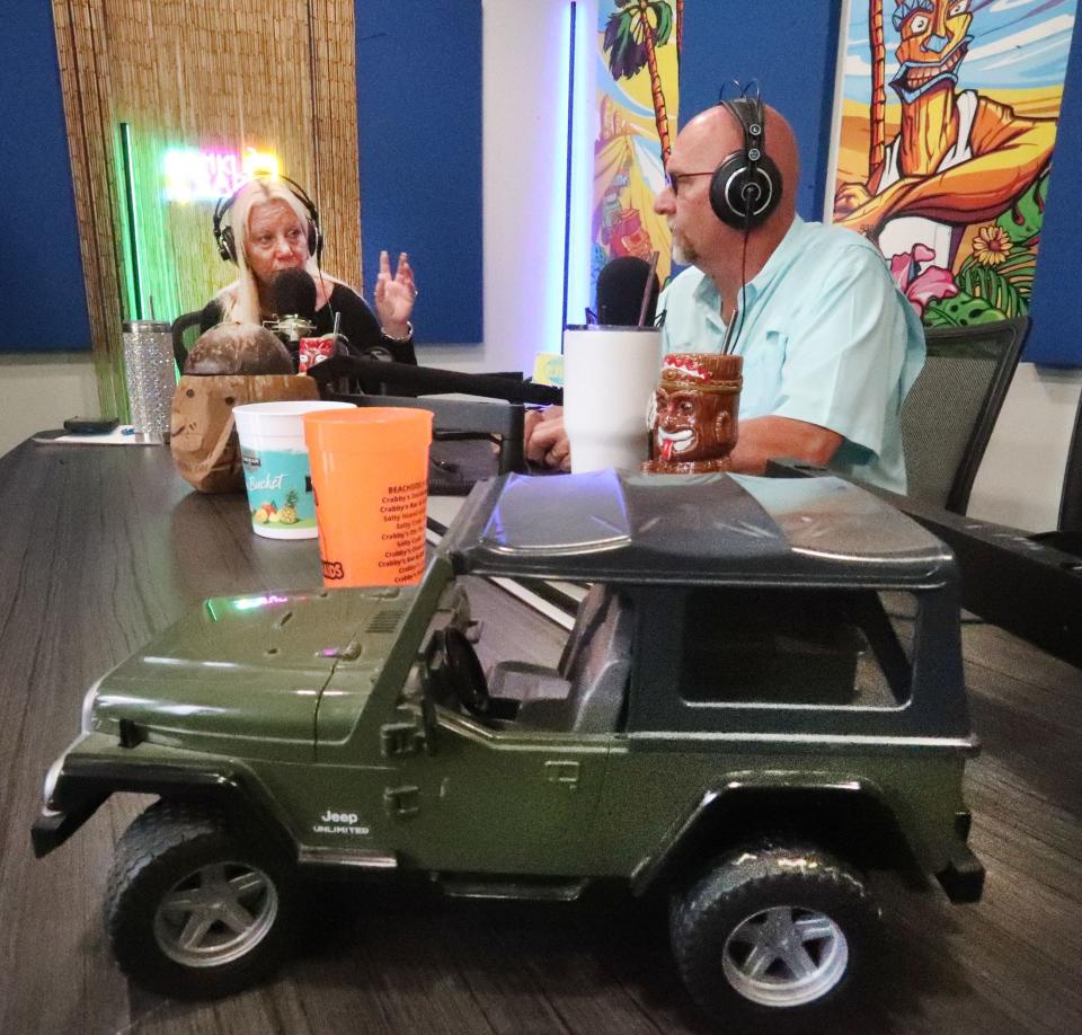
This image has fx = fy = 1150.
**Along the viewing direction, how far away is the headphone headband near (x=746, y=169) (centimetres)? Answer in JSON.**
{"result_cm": 146.3}

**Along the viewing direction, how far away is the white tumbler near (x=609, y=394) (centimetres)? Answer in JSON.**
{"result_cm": 116.6}

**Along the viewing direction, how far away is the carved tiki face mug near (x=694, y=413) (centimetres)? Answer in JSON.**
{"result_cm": 104.8}

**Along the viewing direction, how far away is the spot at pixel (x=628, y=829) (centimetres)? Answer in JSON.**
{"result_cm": 67.0}

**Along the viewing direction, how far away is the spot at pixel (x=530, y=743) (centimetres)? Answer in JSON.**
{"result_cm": 66.8}

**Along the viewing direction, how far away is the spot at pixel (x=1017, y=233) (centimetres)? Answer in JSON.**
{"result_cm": 198.1}

